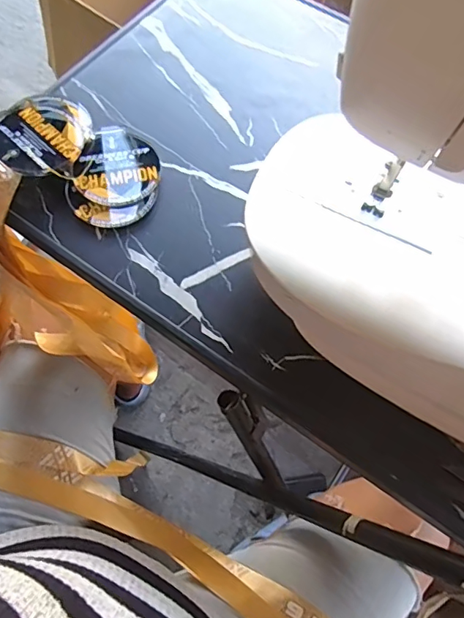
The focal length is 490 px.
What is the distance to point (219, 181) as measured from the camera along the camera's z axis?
0.428 metres

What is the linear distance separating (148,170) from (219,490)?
0.752 metres

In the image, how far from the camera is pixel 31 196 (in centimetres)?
40.0

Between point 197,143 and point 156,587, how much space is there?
368 mm

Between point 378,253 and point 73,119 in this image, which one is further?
point 73,119

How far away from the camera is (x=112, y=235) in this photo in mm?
391

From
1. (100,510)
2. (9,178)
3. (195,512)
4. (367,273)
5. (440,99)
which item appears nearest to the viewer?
(440,99)

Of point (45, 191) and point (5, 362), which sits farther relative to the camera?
point (5, 362)

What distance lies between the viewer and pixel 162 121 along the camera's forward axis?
452 mm

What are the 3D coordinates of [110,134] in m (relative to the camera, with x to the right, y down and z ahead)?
(-0.107, -0.152, 0.423)

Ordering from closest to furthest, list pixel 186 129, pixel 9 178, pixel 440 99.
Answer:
pixel 440 99 → pixel 9 178 → pixel 186 129

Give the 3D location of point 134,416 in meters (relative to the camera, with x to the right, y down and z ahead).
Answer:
(-0.210, 0.229, 1.020)

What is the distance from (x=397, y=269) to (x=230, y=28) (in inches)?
14.00

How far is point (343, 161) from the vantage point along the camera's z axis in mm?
333

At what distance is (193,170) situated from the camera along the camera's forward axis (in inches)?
16.94

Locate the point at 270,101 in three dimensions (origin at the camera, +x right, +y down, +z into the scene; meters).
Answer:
(0.035, -0.198, 0.477)

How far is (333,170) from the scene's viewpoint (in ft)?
1.080

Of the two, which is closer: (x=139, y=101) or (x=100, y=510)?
(x=139, y=101)

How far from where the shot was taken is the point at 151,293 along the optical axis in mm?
374

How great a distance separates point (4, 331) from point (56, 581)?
1.196 feet

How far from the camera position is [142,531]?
1.728 ft

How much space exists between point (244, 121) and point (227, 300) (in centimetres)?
18.6

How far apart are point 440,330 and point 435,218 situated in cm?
7.7
